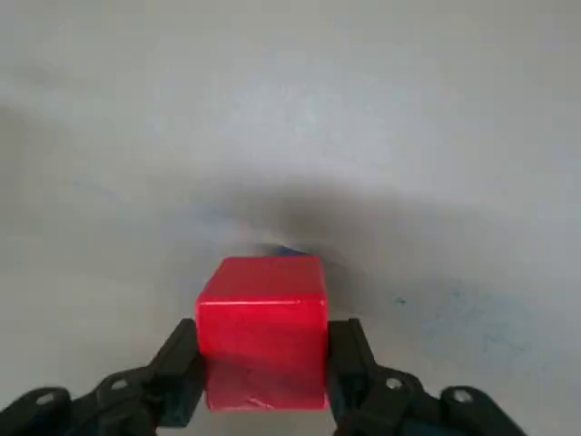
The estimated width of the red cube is 4.3 centimeters.
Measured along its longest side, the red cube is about 6.3 centimeters.
